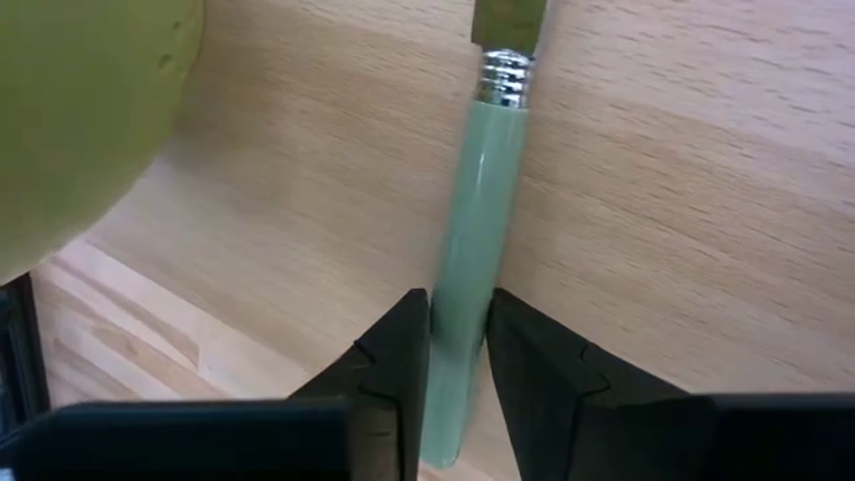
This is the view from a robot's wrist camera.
Question: What offset, measured in the gripper's frame, separates the fingertips from the metal collar near (x=506, y=72)?
Answer: Right by 0.5 centimeters, up by 5.6 centimeters and back by 0.9 centimeters.

Question: Distance from the end of the fingers to the slim pale-green knife handle near (x=484, y=201), please.
Answer: 3.4 centimeters.

